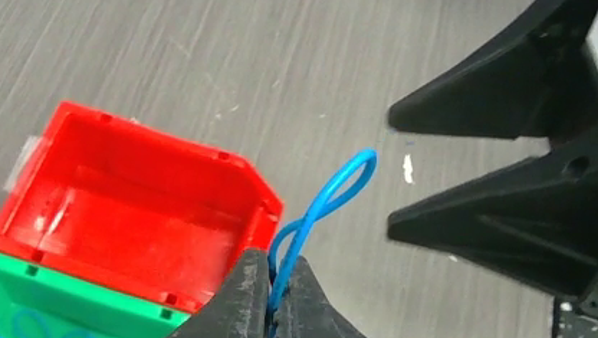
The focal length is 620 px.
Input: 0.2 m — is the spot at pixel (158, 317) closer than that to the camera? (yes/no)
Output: no
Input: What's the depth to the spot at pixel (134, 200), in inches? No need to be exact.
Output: 20 in
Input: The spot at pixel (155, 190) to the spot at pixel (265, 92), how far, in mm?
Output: 144 mm
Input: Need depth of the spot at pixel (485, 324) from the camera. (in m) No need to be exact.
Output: 0.52 m
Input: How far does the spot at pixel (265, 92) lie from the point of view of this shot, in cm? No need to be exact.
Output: 58 cm
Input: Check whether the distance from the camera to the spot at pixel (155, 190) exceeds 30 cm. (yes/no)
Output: yes
